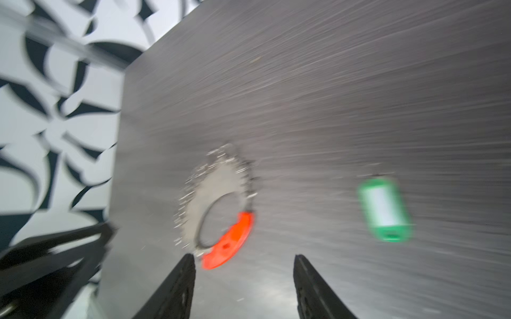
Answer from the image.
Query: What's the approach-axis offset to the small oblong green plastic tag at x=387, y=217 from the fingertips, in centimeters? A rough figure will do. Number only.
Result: 5
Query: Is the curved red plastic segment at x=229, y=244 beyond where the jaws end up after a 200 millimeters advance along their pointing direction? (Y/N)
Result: N.
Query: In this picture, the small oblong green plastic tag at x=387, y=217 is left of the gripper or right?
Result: right
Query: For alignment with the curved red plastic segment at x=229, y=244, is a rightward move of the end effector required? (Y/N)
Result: N.
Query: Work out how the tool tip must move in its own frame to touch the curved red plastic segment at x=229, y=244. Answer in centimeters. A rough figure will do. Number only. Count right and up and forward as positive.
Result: -2, -12, 11
